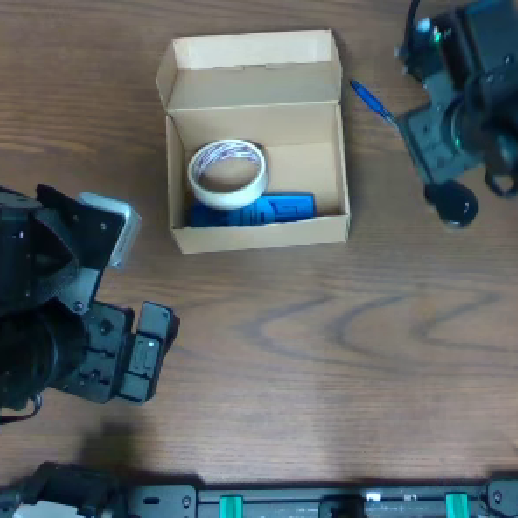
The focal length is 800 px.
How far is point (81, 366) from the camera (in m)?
0.53
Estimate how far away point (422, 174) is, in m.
0.72
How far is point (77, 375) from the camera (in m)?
0.53
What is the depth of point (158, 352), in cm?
53.4
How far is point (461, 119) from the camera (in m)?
0.64
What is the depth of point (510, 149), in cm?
51.9
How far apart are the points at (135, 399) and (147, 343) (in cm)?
4.0
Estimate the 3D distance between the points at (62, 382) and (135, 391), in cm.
4.8
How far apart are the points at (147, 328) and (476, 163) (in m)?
0.32
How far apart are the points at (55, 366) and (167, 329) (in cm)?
7.8
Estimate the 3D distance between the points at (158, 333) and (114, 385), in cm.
4.4
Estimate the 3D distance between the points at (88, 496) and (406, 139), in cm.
41.0
